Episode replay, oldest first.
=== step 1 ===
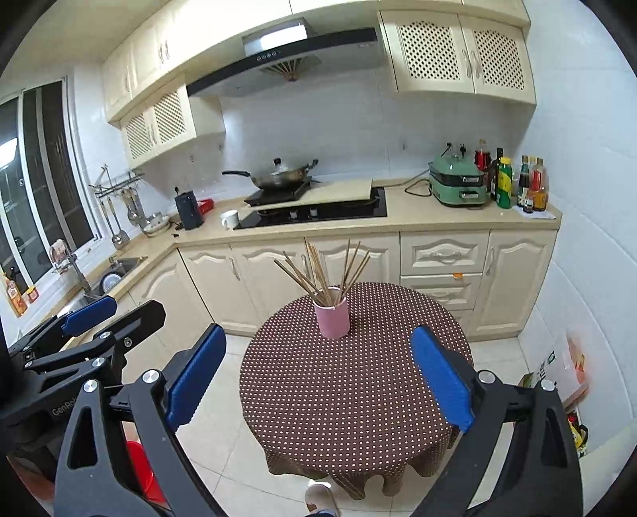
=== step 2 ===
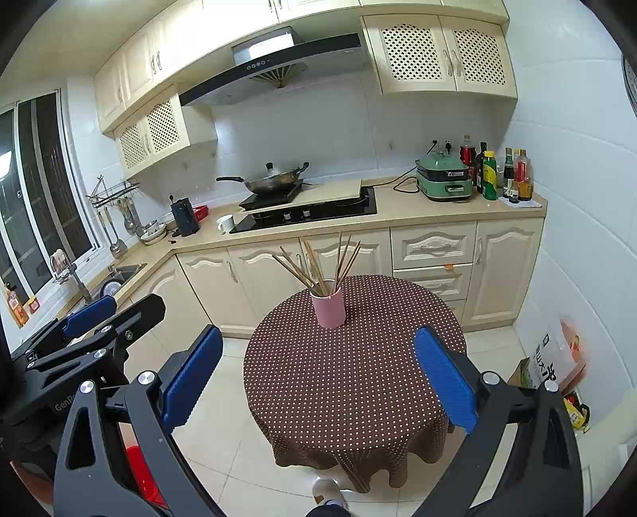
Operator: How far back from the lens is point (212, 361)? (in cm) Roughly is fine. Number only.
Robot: 10
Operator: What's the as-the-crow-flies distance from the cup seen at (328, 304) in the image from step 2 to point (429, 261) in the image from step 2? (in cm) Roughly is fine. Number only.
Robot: 65
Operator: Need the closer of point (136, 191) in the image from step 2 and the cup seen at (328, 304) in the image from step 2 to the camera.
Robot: cup seen at (328, 304) in the image from step 2
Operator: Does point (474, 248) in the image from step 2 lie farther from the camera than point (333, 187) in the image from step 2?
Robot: No
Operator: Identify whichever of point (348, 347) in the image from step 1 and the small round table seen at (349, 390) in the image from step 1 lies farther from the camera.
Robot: point (348, 347) in the image from step 1
